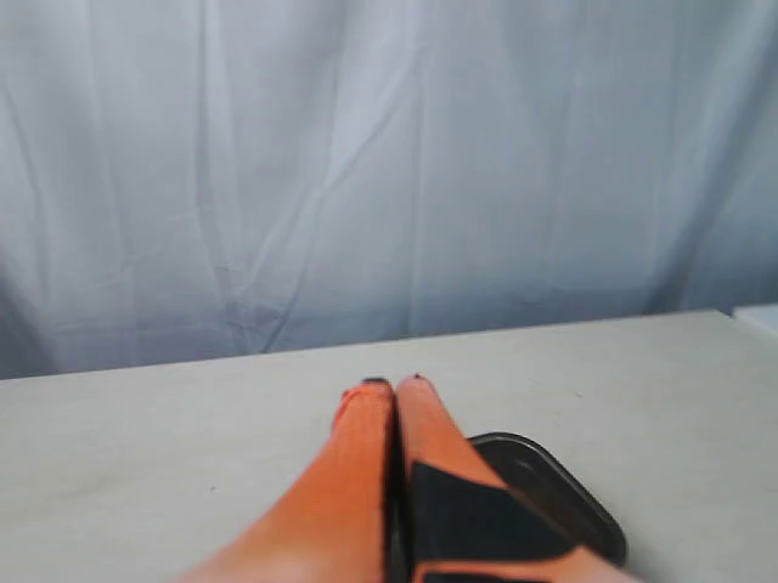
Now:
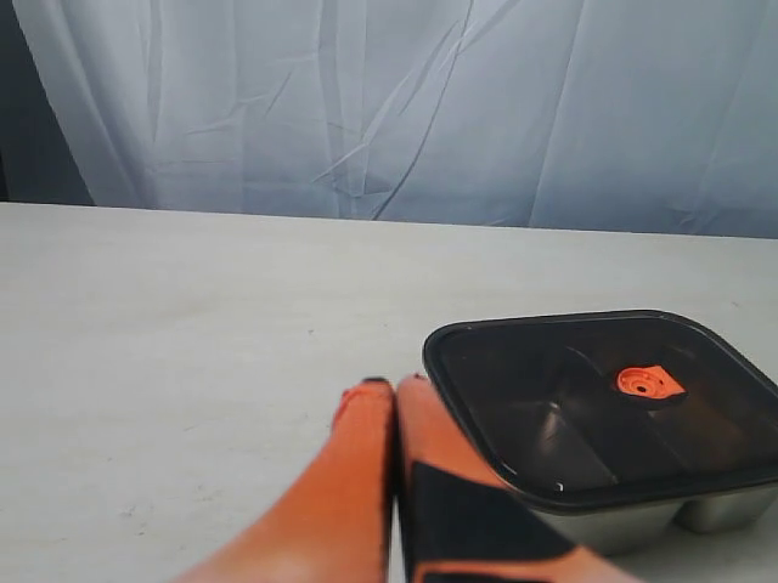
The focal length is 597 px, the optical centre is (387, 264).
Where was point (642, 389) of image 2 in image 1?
hidden
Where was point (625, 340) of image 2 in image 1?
hidden
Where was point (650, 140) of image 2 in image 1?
[498, 249]
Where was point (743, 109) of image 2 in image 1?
[567, 217]
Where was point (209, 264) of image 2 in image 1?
[110, 430]
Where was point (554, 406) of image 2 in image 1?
hidden
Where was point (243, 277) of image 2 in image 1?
[143, 439]
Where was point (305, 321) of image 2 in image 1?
[205, 478]
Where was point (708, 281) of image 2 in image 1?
[553, 372]
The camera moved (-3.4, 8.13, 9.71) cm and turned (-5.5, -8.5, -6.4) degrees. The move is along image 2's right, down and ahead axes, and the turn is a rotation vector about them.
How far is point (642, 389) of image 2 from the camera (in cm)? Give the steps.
Same point in image 1: hidden, so can't triangulate
Depth ≈ 37.4 cm
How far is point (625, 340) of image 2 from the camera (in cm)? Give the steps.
Same point in image 1: hidden, so can't triangulate
Depth ≈ 43.6 cm
